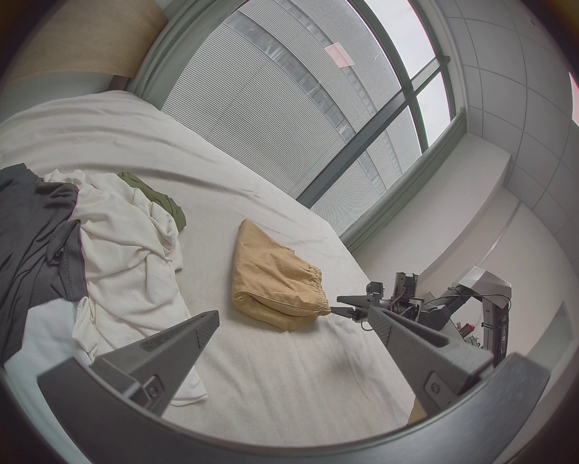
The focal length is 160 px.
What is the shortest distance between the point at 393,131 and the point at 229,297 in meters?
1.879

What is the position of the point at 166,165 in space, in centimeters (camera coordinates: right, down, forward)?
(-33.8, -18.2, 35.4)

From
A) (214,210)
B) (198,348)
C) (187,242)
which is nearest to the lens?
(198,348)

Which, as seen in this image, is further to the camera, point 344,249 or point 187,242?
point 344,249

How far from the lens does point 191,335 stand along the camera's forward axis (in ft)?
0.199

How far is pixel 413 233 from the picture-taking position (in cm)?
163.8

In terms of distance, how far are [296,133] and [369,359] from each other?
54.53 inches

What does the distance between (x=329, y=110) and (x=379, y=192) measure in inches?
42.34

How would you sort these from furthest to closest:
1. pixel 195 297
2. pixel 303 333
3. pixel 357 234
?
pixel 357 234 → pixel 303 333 → pixel 195 297

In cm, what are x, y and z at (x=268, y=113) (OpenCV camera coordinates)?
(-15.1, -83.4, 96.4)

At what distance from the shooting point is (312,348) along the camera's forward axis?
0.941 ft

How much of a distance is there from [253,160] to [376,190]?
4.458 ft

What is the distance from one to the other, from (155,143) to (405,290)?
2.701ft

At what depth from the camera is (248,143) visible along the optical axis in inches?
41.50

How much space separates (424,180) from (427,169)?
0.146m

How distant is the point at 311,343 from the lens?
29.6cm

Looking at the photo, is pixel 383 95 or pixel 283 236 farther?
pixel 383 95

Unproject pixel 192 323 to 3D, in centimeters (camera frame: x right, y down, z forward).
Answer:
(-5.1, 4.8, 6.9)

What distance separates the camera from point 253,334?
0.231 meters

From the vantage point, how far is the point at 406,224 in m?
1.721

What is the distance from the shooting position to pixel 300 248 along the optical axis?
0.620 metres

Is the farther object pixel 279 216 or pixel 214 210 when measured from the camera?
pixel 279 216

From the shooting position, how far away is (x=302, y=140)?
1179 mm
